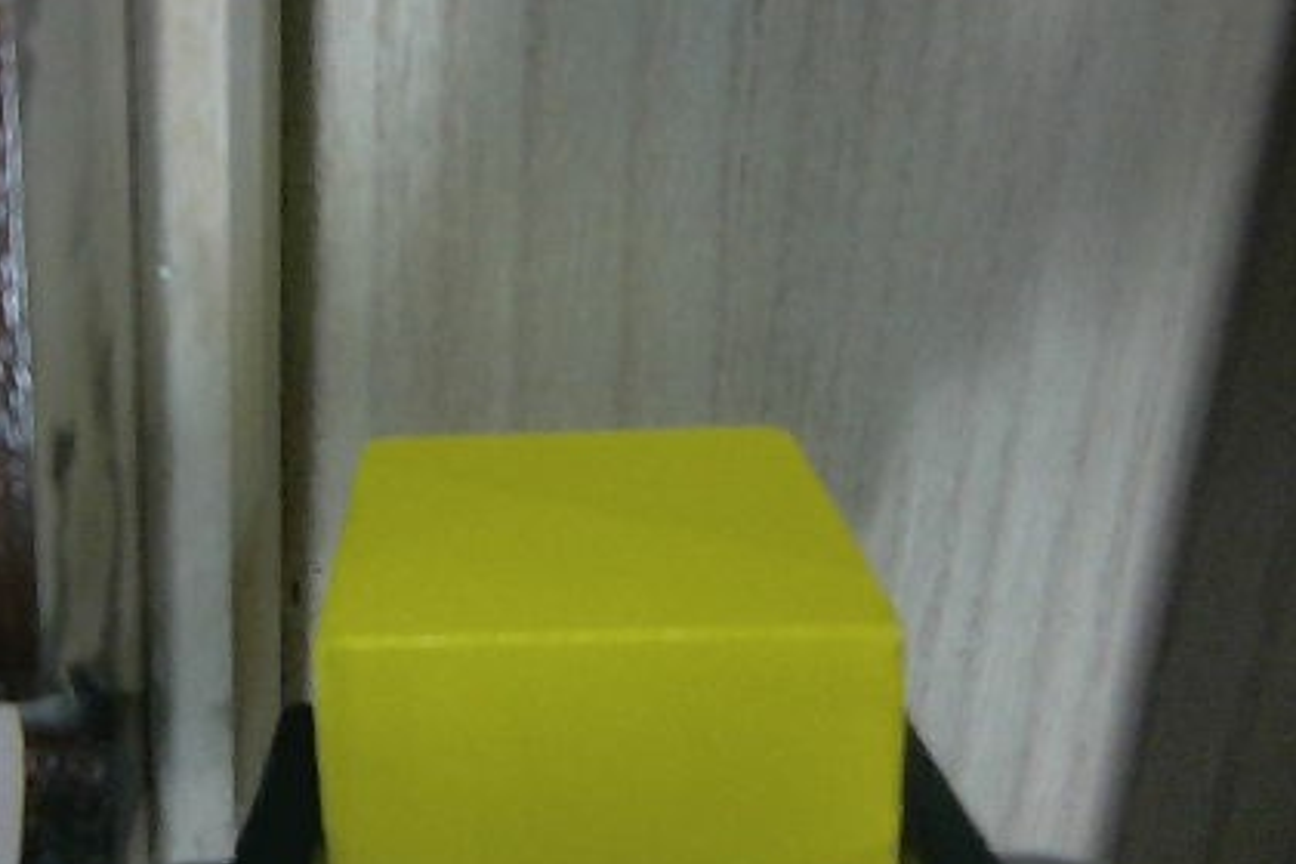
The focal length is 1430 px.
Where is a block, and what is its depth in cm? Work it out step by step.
Location: (609, 711)
Edge pixels: (316, 715), (905, 715)
Span in pixels = 905 − 316 = 589 px
True span ≈ 5.0 cm
Depth = focal length × true span / span in pixels = 1430 × 5.0 / 589 = 12.1 cm
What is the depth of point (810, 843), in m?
0.124
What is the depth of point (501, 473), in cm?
15.3
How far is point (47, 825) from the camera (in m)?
0.135
